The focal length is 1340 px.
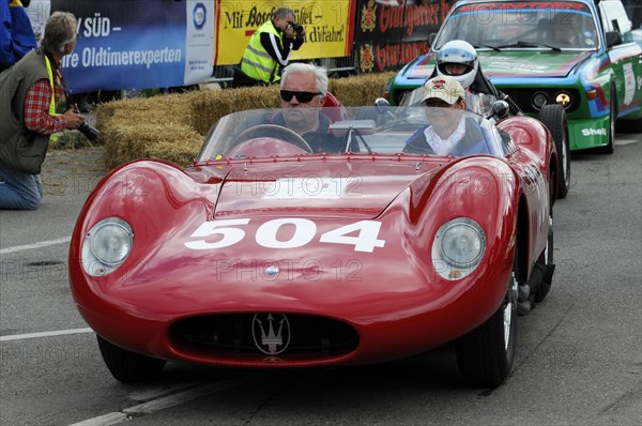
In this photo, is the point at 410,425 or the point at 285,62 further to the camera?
the point at 285,62

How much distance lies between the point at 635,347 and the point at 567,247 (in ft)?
8.87

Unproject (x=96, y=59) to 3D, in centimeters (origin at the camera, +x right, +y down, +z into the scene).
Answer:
(-232, -159, 1387)

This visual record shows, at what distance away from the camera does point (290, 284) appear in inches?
187

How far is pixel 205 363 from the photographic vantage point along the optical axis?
4.86m

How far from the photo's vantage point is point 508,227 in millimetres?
5133

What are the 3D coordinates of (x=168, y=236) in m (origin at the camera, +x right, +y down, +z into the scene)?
(-0.59, 0.09, 5.21)

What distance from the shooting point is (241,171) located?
6.00m

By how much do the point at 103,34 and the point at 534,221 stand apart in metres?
8.76

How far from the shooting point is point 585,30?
13805mm

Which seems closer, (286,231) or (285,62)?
(286,231)

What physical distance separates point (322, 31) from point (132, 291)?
1442cm

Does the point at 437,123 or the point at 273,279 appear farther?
the point at 437,123

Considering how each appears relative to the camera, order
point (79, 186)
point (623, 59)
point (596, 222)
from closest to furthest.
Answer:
point (596, 222) → point (79, 186) → point (623, 59)

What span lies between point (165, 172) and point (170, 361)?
85 centimetres

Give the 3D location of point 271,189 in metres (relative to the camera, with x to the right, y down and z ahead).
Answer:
(-0.21, -0.10, 5.59)

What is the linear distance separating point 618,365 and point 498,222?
93 centimetres

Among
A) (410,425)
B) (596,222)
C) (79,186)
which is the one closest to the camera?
(410,425)

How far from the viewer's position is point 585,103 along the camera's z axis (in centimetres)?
1268

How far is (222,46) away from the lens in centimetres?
1627

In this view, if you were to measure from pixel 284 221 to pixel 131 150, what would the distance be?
20.8ft

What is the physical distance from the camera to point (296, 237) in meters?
5.05

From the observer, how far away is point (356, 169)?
589 cm
